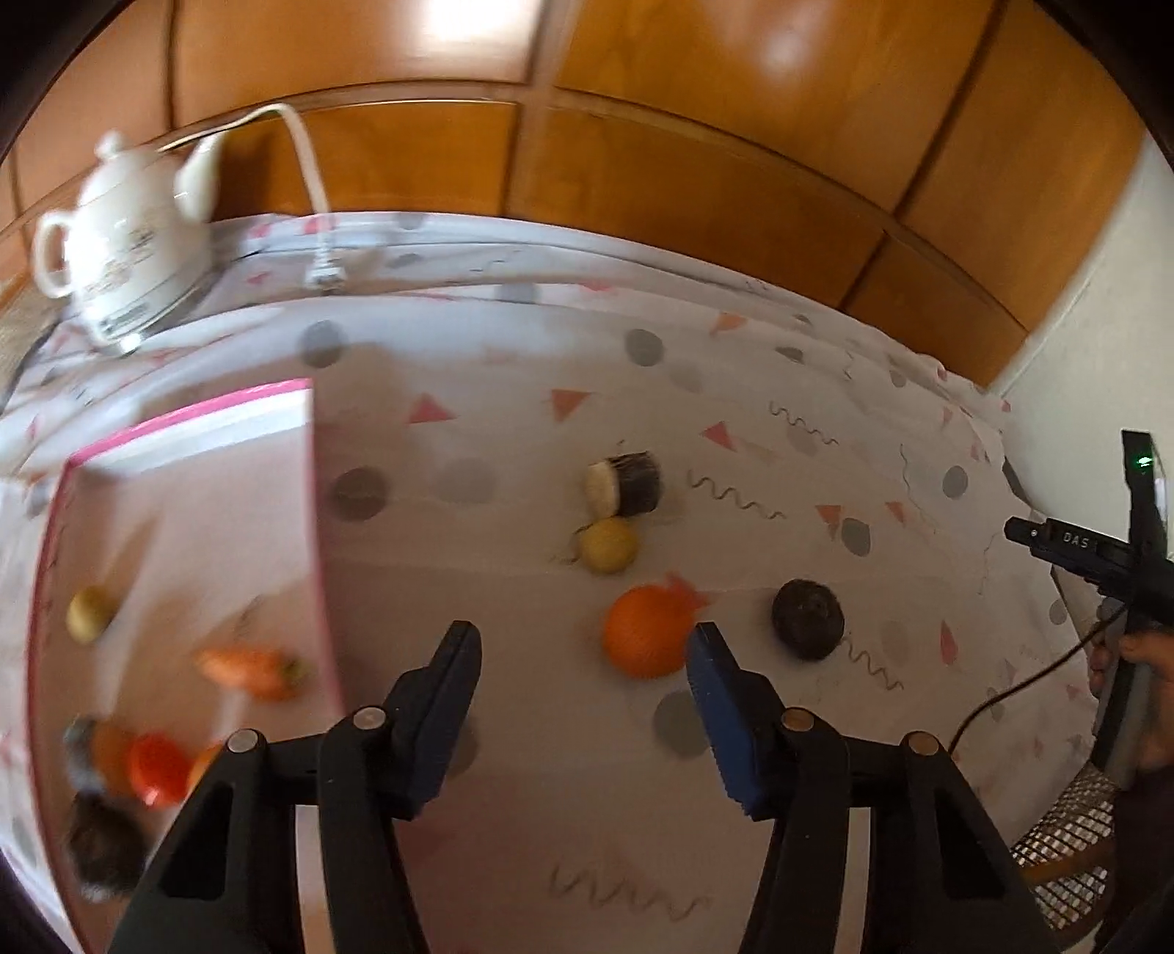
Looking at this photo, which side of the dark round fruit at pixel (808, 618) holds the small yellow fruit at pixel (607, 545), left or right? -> Left.
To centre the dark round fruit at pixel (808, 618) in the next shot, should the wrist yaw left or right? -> Right.
